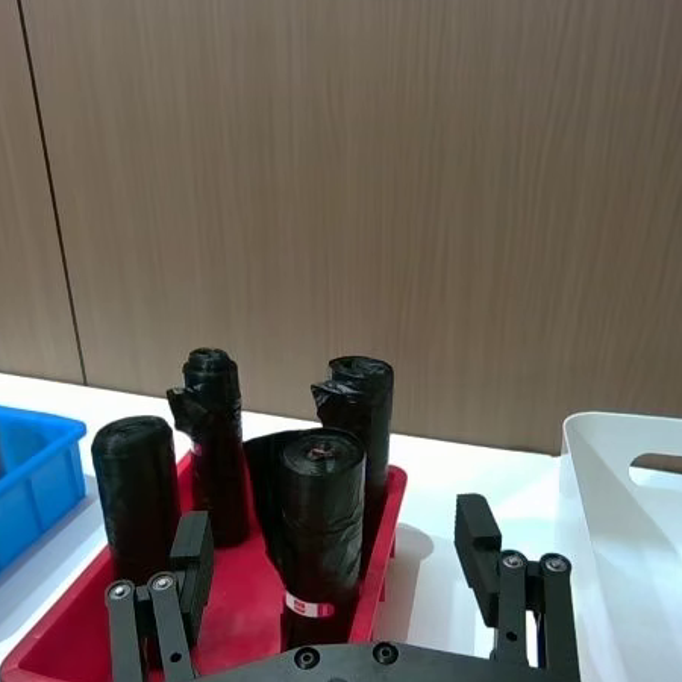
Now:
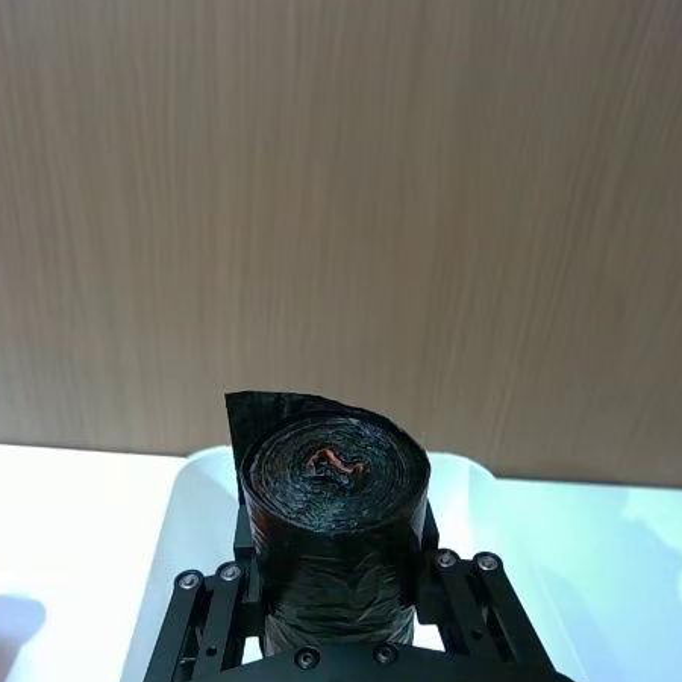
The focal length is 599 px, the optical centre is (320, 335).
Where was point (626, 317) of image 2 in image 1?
out of view
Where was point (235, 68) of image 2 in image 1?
[601, 120]
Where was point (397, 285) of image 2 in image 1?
out of view
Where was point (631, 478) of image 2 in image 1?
out of view
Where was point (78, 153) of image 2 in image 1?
[462, 190]
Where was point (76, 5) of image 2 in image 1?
[481, 83]
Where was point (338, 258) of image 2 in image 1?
[674, 271]
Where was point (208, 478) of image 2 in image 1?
[584, 434]
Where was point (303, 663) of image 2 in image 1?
on the gripper
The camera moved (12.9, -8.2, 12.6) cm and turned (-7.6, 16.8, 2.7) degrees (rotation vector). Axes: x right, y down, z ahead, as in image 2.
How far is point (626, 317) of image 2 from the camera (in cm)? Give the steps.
Same point in image 1: out of view, so can't triangulate
Depth ≈ 45.7 cm
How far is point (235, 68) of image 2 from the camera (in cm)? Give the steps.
Same point in image 1: (601, 120)
Lens distortion: small
Without the rotation = (601, 120) rotated by (7.6, -16.8, -2.7) degrees = (406, 40)
Shift in x = 406 − 235 = 171 px
Pixels from centre = 406 − 320 = 86 px
Depth = (focal length × move right − pixels from centre × move ahead) ÷ shift = (599 × 12.9 − 86 × 12.6) ÷ 171 = (7727.1 − 1083.6) ÷ 171 = 6643.5 ÷ 171 = 38.9 cm
